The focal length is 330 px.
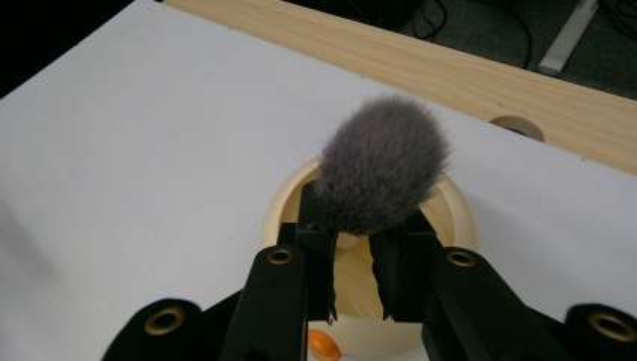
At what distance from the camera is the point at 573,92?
0.299 m

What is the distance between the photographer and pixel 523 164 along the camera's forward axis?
0.250 metres

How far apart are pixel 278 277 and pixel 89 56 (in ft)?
1.704

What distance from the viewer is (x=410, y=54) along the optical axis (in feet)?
1.183

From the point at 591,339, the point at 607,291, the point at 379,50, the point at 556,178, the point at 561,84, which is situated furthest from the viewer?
the point at 379,50

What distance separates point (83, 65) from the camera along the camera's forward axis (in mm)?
433

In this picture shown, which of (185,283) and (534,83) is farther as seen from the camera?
(534,83)

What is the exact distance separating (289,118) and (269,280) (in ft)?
0.879

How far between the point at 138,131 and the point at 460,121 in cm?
32.3

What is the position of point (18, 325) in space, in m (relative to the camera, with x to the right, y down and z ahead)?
(-0.242, 0.118, 0.264)

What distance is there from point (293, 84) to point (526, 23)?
50.86 inches

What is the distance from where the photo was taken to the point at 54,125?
0.383 meters

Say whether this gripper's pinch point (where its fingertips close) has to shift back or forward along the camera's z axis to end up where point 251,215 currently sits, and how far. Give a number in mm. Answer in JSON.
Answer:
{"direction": "forward", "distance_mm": 160}

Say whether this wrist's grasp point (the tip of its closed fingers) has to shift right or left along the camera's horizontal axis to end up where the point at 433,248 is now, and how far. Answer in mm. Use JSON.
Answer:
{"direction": "right", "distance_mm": 18}

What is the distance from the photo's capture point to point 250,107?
336 millimetres

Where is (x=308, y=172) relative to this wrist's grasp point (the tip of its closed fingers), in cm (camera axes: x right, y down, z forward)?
(-1.4, -1.1, 5.6)

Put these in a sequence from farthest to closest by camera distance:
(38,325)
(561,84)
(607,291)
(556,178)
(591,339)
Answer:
(561,84)
(38,325)
(556,178)
(607,291)
(591,339)

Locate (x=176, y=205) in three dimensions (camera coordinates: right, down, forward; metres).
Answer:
(-0.127, 0.022, 0.293)

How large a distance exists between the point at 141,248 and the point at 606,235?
347 mm

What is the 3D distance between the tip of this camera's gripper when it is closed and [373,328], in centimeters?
5.5

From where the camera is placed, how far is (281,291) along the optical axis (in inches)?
2.37

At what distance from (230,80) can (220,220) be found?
0.170m

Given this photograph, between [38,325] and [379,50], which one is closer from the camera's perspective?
[38,325]

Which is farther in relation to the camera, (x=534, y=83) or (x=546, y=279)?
(x=534, y=83)

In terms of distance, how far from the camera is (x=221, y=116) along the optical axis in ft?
1.107

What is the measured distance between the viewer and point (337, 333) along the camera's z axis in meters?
0.129

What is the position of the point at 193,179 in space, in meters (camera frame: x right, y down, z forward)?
(-0.116, -0.001, 0.303)
